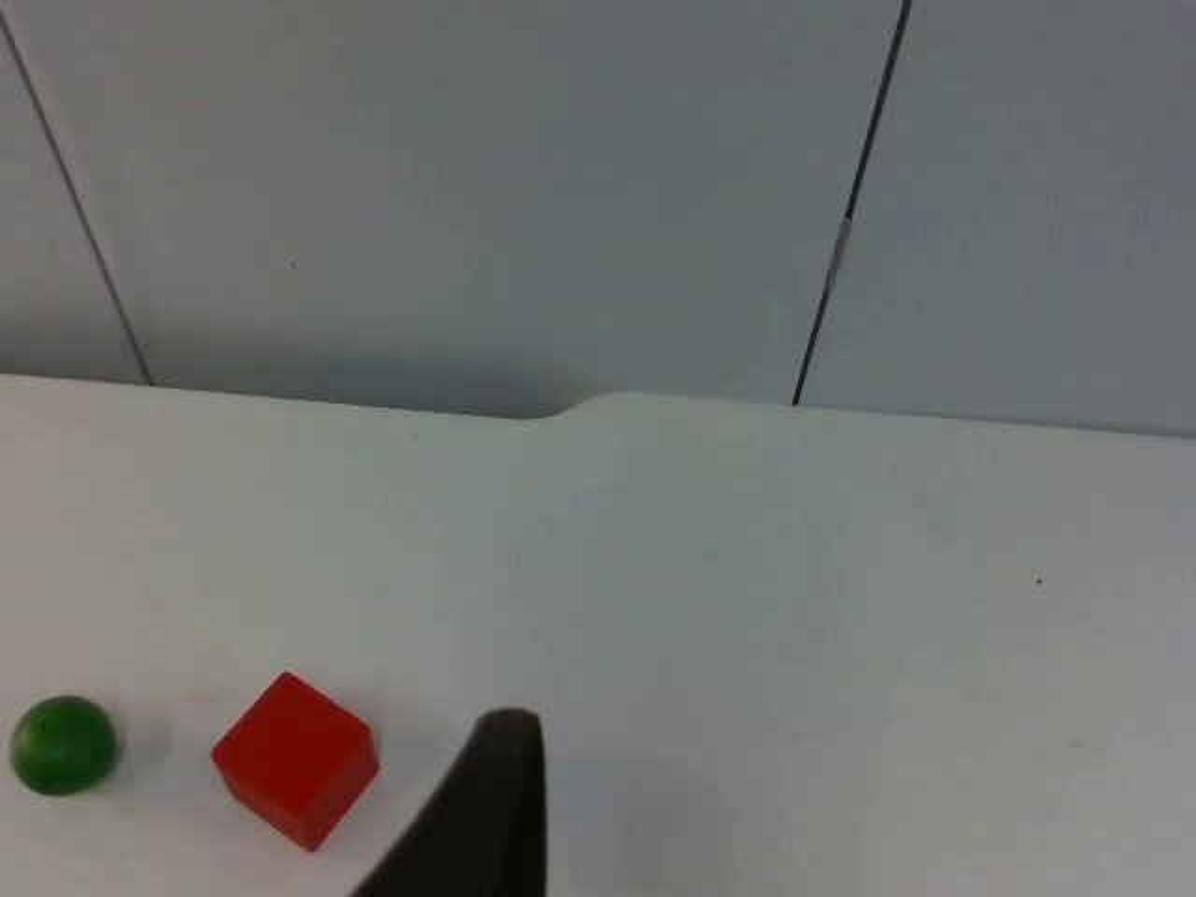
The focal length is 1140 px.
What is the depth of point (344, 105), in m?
0.528
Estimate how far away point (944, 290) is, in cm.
59.6
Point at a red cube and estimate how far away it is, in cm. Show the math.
Position in the image: (296, 757)
Edge pixels: (244, 716), (352, 802)
Span in pixels = √((352 − 244)² + (802 − 716)²) = 138 px
Actual span ≈ 6.2 cm
Distance = focal length × actual span / span in pixels = 1140 × 6.2 / 138 = 51.2 cm
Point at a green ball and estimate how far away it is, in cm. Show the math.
Position in the image: (64, 739)
Edge pixels: (63, 696), (63, 795)
Span in pixels = 795 − 696 = 99 px
Actual span ≈ 4.3 cm
Distance = focal length × actual span / span in pixels = 1140 × 4.3 / 99 = 49.5 cm
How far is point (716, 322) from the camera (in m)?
0.627
